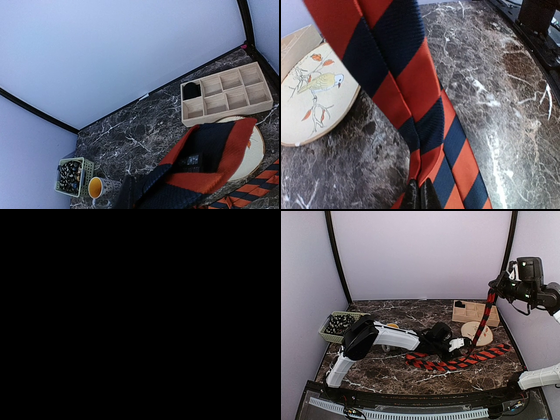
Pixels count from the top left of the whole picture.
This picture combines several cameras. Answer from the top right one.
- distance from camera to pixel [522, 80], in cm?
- roughly 16.0 cm
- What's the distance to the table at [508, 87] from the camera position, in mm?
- roughly 159 mm
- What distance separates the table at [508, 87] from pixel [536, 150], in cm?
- roughly 8.2 cm
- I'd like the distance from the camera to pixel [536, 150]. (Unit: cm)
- roughly 11.7 cm
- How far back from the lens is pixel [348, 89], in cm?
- roughly 17.7 cm
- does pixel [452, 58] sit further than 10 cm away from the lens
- yes
